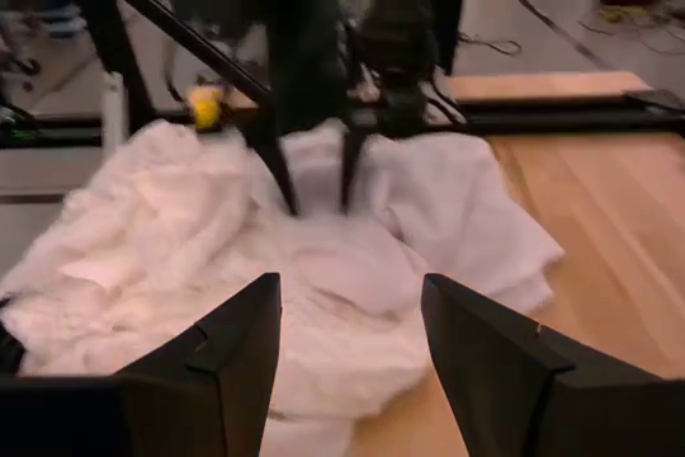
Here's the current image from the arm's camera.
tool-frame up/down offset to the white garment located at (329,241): down 7.6 cm
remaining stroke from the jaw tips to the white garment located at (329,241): 22.3 cm
